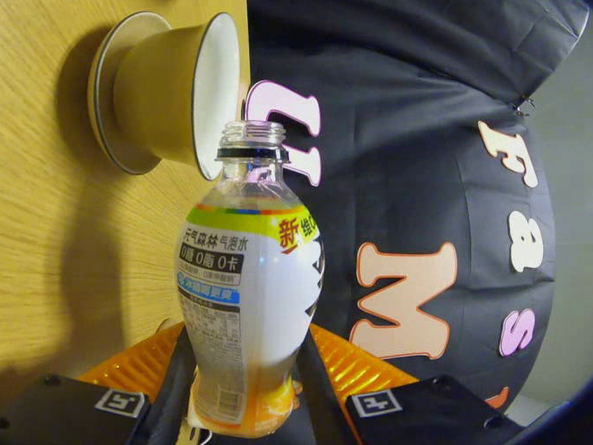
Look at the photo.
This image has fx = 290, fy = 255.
How far away from the viewer does the spot at x=278, y=290 sit? Answer in a sentence.
Answer:
Along the camera's viewing axis, the spot at x=278, y=290 is 3.8 in out.
The spot at x=155, y=398 — depth? Answer in a sentence.
Answer:
Looking through the camera, the spot at x=155, y=398 is about 2.7 in away.
camera to the spot at x=381, y=102 distance pls
Answer in a sentence.
Answer:
By my estimate, the spot at x=381, y=102 is 35.3 in from the camera.
Find the depth of the spot at x=258, y=333. Answer in a sentence.
Answer:
Looking through the camera, the spot at x=258, y=333 is about 3.9 in away.
Work out how far the spot at x=415, y=286 is from the camera's viewpoint. Answer in a sentence.
Answer:
The spot at x=415, y=286 is at a depth of 27.4 in.
Quick one: depth of the spot at x=217, y=319? Answer in a sentence.
Answer:
Relative to the camera, the spot at x=217, y=319 sits at a depth of 3.8 in.
